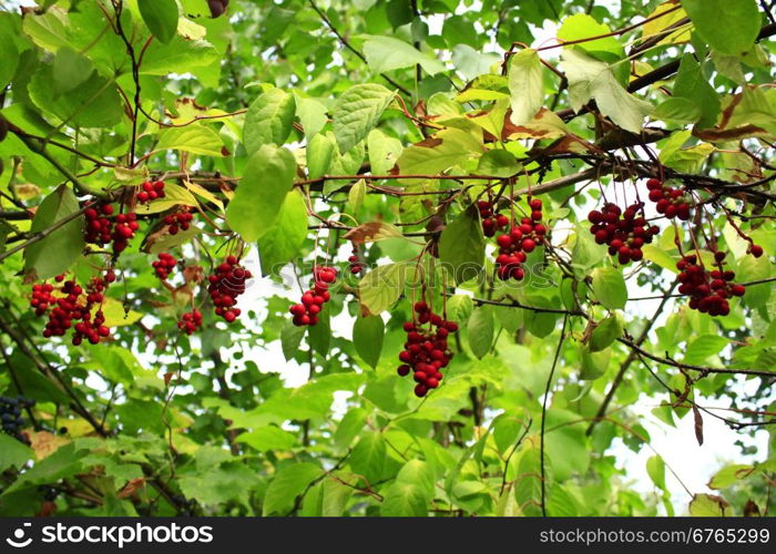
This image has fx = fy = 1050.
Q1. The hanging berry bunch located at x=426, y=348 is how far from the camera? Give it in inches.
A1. That's 33.8 inches.

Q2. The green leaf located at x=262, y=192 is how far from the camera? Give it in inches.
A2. That's 28.0 inches.

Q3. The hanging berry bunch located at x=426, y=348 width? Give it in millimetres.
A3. Approximately 39 millimetres.

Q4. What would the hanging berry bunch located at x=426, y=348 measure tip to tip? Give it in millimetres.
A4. It comes to about 77 millimetres.

